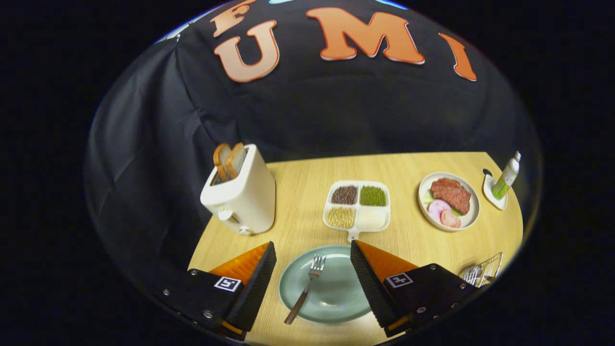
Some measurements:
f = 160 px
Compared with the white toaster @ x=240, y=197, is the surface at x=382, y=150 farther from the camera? Yep.
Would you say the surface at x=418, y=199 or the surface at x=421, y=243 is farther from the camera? The surface at x=418, y=199.
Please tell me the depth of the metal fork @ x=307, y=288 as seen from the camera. 8.6 inches.
